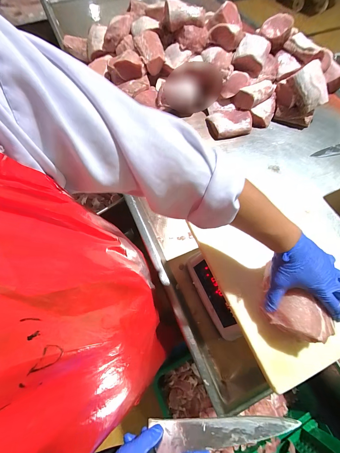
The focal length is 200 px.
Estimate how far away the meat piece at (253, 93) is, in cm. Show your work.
Endpoints: (234, 106), (272, 83)
True size ≈ 18.1 cm
Apparent size = √((272 − 234)² + (106 − 83)²) = 44 px
Depth = focal length × true size / apparent size = 200 × 18.1 / 44 = 82.3 cm
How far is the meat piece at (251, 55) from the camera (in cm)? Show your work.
Endpoints: (259, 35), (242, 71)
True size ≈ 15.9 cm
Apparent size = √((259 − 242)² + (71 − 35)²) = 40 px
Depth = focal length × true size / apparent size = 200 × 15.9 / 40 = 79.5 cm
